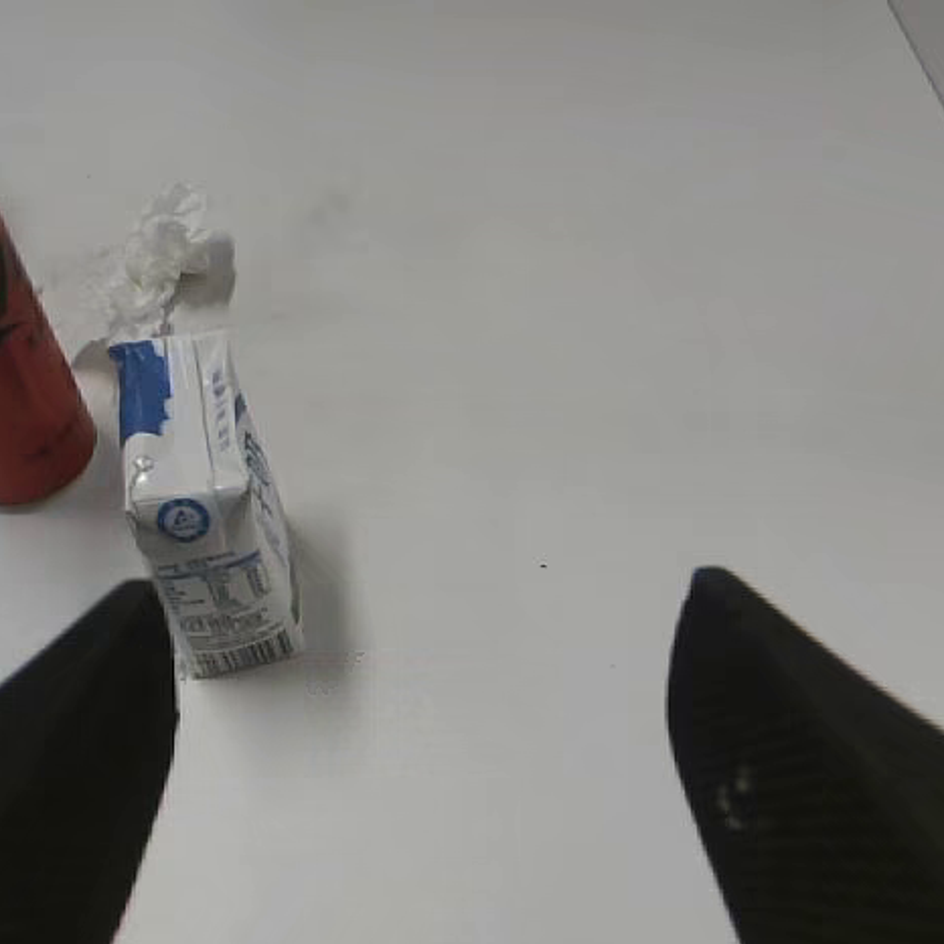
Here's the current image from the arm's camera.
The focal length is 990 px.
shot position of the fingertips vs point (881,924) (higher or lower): higher
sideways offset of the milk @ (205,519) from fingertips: left 5.6 centimeters
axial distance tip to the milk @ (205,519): 13.2 centimeters
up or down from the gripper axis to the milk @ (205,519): down
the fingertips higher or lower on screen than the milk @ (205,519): lower
